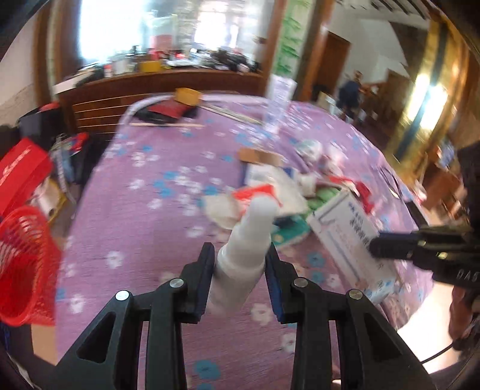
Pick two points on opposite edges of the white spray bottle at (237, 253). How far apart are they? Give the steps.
Real span ≈ 2.7 cm
Endpoints: (220, 249), (264, 260)
Span in pixels = √((264 − 220)² + (260 − 249)²) = 45 px
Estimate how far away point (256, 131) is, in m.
0.472
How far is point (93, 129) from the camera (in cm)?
78.8
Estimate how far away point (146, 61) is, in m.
0.613
